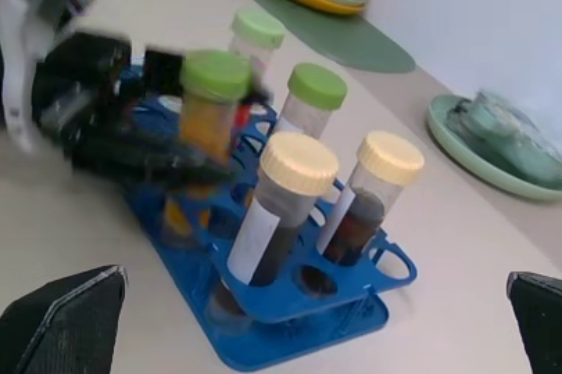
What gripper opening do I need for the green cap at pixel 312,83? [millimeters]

~34 millimeters.

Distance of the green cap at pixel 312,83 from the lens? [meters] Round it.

~0.33 meters.

